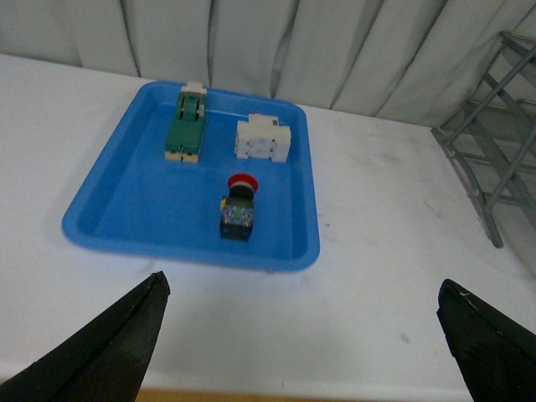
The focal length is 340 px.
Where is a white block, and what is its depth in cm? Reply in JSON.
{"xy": [263, 140], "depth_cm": 46.2}
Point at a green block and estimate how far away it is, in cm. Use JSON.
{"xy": [186, 126], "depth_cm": 45.9}
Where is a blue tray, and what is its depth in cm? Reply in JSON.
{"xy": [117, 208], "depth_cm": 38.2}
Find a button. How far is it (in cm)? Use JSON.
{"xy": [239, 207], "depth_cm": 37.4}
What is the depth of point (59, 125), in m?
0.463
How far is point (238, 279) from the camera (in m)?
0.349
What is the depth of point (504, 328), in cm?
7.6
